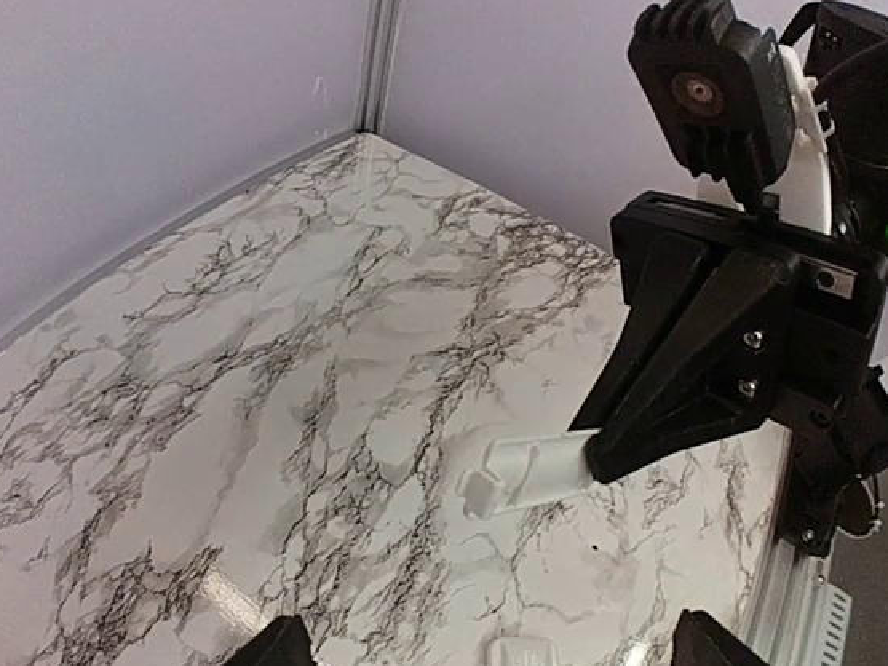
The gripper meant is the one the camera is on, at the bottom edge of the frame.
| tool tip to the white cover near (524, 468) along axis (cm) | 4.4 |
